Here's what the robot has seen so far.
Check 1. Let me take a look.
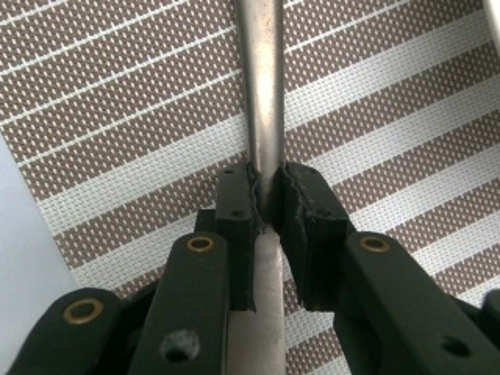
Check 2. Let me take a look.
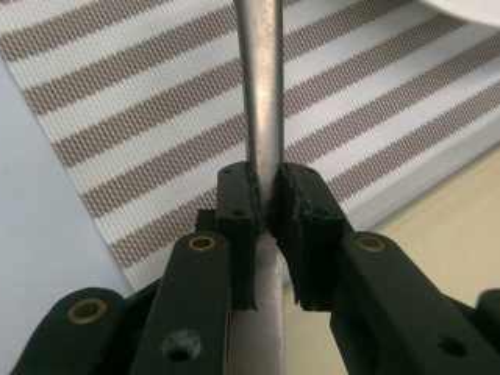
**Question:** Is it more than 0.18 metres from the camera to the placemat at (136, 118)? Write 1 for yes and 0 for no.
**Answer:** 0

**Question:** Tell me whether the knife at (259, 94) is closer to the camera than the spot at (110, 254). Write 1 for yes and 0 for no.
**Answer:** 1

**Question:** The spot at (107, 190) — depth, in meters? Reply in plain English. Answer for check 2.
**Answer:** Estimated at 0.133 metres.

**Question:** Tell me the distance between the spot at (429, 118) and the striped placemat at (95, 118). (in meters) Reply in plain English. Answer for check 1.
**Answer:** My estimate is 0.110 metres.

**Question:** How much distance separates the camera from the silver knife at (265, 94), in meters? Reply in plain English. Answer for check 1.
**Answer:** It's about 0.091 metres away.

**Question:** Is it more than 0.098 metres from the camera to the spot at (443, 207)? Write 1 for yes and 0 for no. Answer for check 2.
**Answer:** 1

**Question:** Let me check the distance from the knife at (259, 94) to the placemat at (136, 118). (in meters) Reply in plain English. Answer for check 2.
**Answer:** Roughly 0.066 metres in a straight line.

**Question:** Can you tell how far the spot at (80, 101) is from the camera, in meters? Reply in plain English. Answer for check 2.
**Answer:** Somewhere near 0.132 metres.

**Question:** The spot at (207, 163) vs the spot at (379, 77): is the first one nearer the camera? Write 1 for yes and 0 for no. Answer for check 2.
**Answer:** 1

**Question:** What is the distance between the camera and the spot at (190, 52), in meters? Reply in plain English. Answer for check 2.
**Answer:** Depth: 0.144 metres.

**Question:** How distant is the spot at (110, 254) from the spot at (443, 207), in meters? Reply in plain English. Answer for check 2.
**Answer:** Best guess: 0.155 metres.

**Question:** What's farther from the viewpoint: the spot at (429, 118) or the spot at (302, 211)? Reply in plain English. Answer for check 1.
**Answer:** The spot at (429, 118) is more distant.

